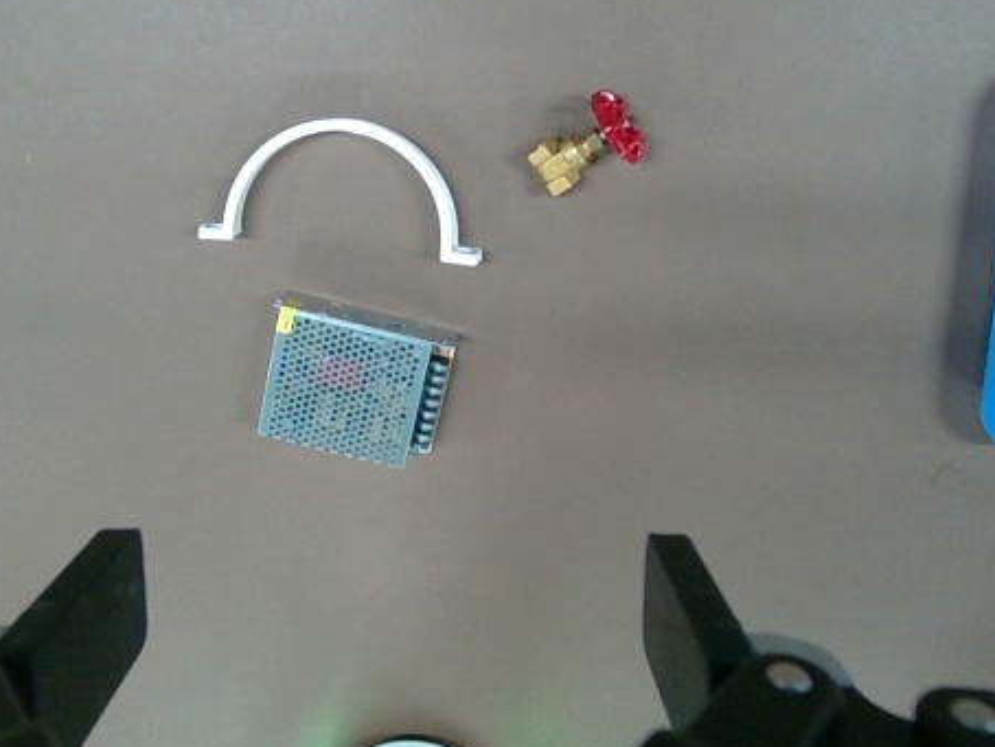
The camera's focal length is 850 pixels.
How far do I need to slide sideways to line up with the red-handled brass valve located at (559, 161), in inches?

3.3 in right

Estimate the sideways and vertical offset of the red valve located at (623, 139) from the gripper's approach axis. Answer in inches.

4.8 in right, 4.1 in up

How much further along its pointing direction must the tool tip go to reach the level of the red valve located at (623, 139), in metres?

Approx. 0.391 m

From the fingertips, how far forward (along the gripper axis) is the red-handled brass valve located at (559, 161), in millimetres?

Approx. 413 mm

